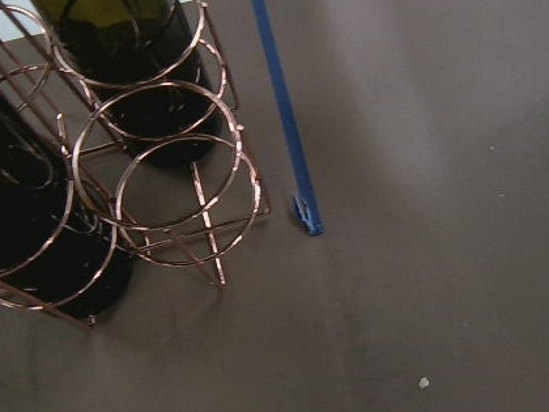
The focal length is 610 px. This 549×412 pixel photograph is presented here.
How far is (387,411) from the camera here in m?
0.356

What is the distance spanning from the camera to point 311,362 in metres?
0.374

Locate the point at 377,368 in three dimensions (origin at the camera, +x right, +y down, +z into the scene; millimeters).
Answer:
(63, 99, 367)

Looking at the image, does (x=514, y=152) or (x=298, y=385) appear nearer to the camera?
(x=298, y=385)

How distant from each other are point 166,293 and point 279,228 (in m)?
0.086

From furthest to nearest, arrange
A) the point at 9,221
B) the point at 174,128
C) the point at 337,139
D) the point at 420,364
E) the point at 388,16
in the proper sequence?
the point at 388,16 > the point at 337,139 > the point at 174,128 > the point at 420,364 > the point at 9,221

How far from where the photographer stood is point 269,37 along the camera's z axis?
478mm

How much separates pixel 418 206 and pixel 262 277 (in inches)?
4.57

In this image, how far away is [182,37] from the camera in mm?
362

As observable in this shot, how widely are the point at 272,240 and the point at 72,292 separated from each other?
0.425 feet

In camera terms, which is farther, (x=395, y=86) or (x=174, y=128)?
(x=395, y=86)

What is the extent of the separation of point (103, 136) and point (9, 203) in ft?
0.593

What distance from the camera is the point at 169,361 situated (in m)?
0.384

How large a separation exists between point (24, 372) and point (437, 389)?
259 millimetres

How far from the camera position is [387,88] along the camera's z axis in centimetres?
44.7

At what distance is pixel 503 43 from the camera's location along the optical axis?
450 millimetres

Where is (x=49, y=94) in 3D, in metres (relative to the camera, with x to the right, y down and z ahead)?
(-0.172, -0.085, 0.477)

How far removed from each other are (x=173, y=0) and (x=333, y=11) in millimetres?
175

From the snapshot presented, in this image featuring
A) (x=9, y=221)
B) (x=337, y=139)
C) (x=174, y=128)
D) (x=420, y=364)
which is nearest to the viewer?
(x=9, y=221)

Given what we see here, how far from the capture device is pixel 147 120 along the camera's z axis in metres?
0.386

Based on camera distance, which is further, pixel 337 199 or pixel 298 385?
pixel 337 199

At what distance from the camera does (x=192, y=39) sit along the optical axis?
37.2 centimetres

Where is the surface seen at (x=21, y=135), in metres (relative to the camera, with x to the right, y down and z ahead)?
(-0.115, -0.032, 0.284)
